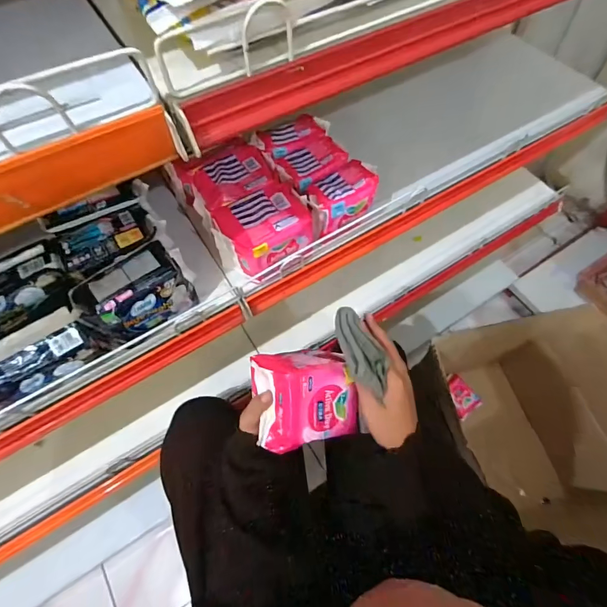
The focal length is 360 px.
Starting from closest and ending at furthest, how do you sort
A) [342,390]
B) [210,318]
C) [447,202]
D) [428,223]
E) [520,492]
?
1. [342,390]
2. [210,318]
3. [447,202]
4. [428,223]
5. [520,492]

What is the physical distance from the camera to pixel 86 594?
36.78 inches

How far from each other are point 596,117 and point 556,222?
766 millimetres

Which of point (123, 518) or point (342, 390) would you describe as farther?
point (123, 518)

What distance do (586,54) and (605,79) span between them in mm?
183

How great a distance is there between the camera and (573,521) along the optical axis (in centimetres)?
95.4

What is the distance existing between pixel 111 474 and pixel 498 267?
1.21m

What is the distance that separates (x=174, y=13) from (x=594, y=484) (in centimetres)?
121.5

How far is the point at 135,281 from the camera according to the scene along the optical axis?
0.43 m

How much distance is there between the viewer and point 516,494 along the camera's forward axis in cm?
105.9

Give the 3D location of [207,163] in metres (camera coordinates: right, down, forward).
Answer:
(-0.137, -0.201, 0.524)

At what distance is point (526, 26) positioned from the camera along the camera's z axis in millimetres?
1012

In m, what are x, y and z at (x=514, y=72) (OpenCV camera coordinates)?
(0.554, -0.605, 0.933)

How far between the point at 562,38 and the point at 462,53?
30.2 cm

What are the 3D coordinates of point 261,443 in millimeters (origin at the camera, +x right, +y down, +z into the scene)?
(-46, 153, 401)

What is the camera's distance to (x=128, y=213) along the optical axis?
0.49 m

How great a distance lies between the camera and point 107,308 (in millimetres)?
423

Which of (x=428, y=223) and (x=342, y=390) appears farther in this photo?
(x=428, y=223)

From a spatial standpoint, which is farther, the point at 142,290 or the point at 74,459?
the point at 74,459

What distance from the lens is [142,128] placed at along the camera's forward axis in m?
0.26

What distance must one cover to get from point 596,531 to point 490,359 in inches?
18.69

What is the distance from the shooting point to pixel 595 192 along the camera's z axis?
4.423 feet

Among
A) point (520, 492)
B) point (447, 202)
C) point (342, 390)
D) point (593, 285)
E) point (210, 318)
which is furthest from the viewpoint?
point (593, 285)
